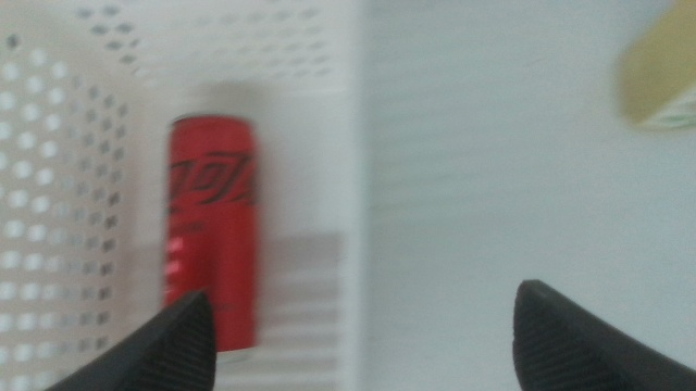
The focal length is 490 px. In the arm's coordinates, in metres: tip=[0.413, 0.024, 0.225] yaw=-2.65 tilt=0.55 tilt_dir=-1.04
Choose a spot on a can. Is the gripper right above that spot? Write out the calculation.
Can: pixel (211, 227)
Where the gripper would land: (368, 302)
Offset right in the image ≈ -0.083 m
Offset up in the image ≈ 0.043 m
Image right, in the arm's axes = (cos(yaw), sin(yaw)) = (cos(-2.65), sin(-2.65)) = (-0.882, -0.472)
Image up, in the arm's axes = (-sin(yaw), cos(yaw)) = (0.472, -0.882)
Move = offset right × image right + offset up × image up = -0.083 × (-0.882, -0.472) + 0.043 × (0.472, -0.882) = (0.094, 0.001) m
New position = tip + move = (0.413, 0.024) + (0.094, 0.001) = (0.507, 0.025) m
Length of the move = √(0.094² + 0.001²) = 0.094 m
Lined up (within 0.02 m)? 0.094 ≥ 0.02, so no
